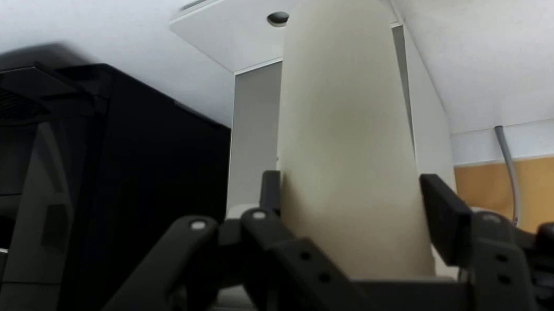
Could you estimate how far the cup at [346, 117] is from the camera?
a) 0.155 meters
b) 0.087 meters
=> a
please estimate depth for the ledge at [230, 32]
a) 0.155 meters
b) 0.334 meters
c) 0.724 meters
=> b
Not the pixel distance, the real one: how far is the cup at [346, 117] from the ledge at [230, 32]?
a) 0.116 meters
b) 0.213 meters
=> b
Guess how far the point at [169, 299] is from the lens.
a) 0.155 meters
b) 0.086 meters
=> b
